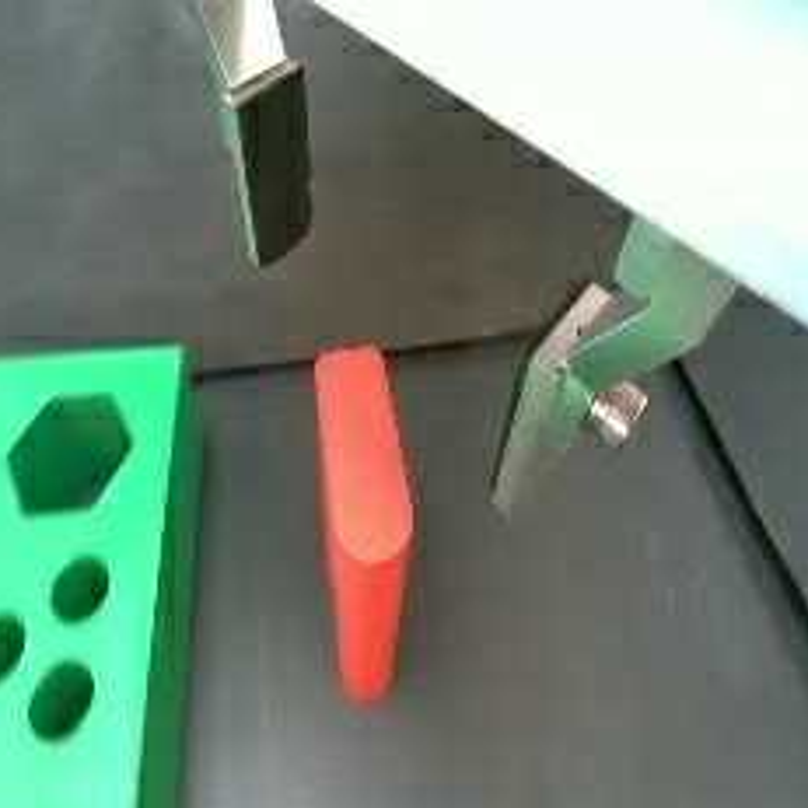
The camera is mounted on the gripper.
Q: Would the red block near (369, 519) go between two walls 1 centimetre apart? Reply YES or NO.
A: NO
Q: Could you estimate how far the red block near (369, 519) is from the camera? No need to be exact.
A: 16 centimetres
